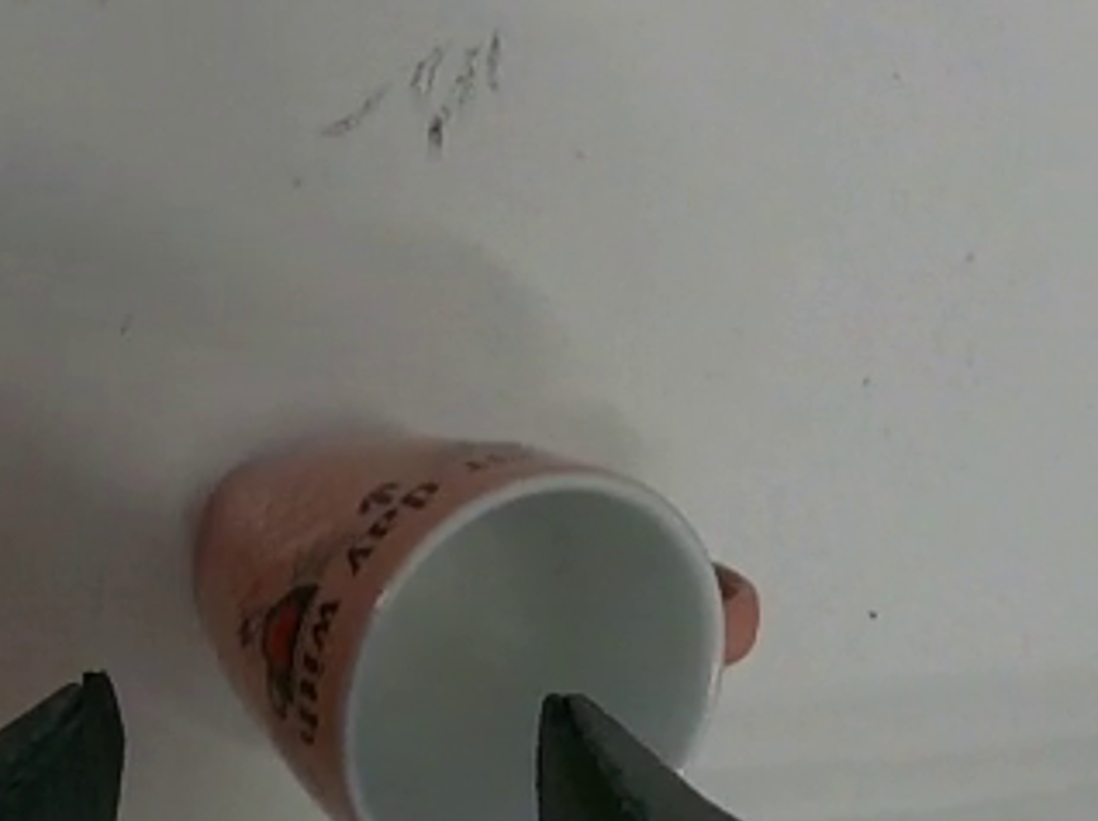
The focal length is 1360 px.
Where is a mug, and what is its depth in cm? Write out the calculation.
Location: (447, 591)
Edge pixels: (290, 766), (613, 475)
Span in the image = √((613 − 290)² + (766 − 475)²) = 435 px
True span ≈ 6.3 cm
Distance from the camera = focal length × true span / span in the image = 1360 × 6.3 / 435 = 19.7 cm
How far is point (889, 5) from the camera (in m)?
0.310
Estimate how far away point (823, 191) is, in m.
0.315
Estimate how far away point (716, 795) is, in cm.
34.5
